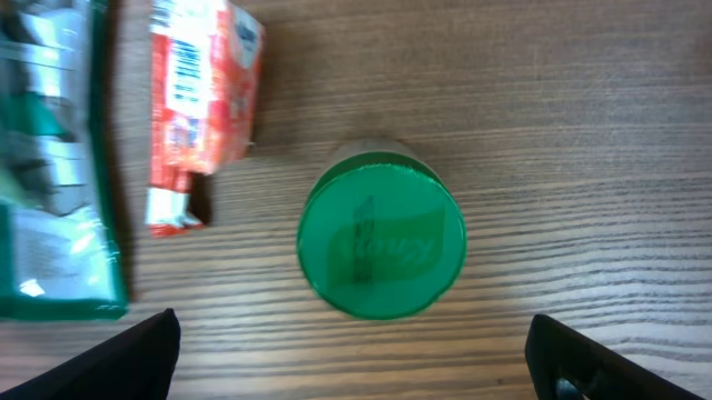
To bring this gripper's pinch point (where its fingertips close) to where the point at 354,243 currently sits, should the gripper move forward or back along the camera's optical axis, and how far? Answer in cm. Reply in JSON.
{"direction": "forward", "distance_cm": 4.2}

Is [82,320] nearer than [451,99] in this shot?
No

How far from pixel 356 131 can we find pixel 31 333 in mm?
271

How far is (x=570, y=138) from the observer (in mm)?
206

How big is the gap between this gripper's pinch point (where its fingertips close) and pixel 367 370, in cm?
18.2

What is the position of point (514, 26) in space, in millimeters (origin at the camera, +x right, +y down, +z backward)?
(86, -92, -190)

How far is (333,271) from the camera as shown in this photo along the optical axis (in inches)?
5.52

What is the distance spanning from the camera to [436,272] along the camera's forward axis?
139mm

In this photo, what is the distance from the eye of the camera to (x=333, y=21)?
0.192 m

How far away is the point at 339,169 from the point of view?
0.455ft

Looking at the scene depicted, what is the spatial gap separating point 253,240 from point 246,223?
0.012 metres

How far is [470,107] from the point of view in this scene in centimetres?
20.2

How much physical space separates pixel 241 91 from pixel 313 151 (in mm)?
54

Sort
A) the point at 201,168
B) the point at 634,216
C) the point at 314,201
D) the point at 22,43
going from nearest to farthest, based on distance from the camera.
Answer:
the point at 314,201 → the point at 201,168 → the point at 22,43 → the point at 634,216

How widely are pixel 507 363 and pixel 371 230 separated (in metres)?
0.184

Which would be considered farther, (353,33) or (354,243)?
(353,33)

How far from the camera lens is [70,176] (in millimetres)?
199

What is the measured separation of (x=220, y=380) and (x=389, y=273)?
194 mm

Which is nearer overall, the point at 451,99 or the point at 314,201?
the point at 314,201

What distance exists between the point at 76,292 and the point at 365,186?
21.9 cm

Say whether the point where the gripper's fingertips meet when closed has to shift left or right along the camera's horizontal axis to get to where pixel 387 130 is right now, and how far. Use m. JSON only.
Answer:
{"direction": "right", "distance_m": 0.020}

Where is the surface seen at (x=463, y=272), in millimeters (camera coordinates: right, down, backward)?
(71, 47, -231)

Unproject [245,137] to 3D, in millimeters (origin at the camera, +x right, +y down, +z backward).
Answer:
(-56, -33, -189)

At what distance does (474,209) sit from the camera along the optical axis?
21.9 centimetres

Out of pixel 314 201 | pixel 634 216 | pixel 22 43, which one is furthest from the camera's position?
pixel 634 216

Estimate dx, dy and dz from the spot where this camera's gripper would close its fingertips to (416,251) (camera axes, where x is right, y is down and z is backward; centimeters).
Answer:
(2.4, -1.5, -4.2)

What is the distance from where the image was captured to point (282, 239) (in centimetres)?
22.8
